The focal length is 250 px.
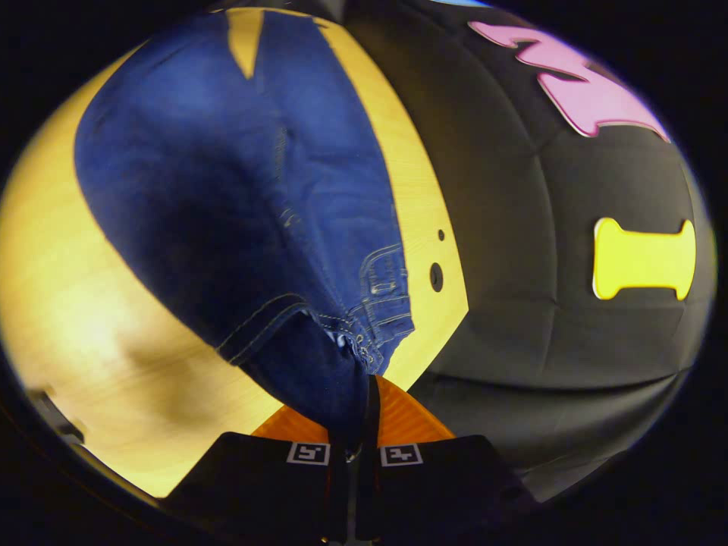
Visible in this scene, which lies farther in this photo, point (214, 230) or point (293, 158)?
point (293, 158)

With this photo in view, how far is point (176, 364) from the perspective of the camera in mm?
123

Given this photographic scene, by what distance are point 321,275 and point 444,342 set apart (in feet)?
1.05

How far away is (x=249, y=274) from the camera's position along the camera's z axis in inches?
5.98

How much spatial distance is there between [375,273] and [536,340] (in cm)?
45.0

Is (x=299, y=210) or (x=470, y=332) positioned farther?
(x=470, y=332)

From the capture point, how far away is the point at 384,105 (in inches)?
13.84

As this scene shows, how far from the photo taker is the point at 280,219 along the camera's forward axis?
7.25 inches

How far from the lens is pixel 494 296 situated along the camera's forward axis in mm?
465

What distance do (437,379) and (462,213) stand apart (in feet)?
1.76

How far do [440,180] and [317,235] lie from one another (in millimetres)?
337

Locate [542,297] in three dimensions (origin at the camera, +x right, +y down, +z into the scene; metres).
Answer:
(0.360, 0.053, 0.390)

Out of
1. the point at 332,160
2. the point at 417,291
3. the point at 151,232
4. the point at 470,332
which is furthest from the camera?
the point at 470,332

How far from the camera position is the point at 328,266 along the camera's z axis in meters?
0.23

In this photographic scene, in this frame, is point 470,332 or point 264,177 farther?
point 470,332

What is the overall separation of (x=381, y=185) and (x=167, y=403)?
0.35 m

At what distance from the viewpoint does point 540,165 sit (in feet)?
0.93

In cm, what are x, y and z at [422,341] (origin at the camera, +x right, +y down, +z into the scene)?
(9.5, 12.4, 36.7)

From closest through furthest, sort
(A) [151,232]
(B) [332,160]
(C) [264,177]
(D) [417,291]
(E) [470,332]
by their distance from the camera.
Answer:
(A) [151,232] → (C) [264,177] → (B) [332,160] → (D) [417,291] → (E) [470,332]

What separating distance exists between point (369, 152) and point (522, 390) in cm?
73.3

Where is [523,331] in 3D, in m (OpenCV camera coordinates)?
(0.364, 0.145, 0.450)

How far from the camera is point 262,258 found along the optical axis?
162mm

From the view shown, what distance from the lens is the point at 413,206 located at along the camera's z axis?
371 mm
